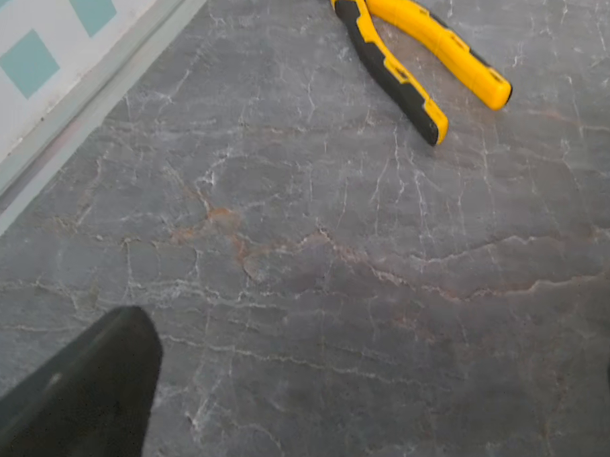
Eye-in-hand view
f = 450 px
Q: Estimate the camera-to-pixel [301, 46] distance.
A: 33.1 cm.
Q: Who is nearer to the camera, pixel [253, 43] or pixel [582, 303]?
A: Pixel [582, 303].
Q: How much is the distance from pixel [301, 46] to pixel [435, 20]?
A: 9.9 cm.
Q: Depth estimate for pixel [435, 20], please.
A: 29.7 cm.
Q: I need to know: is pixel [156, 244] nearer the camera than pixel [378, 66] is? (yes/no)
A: Yes.
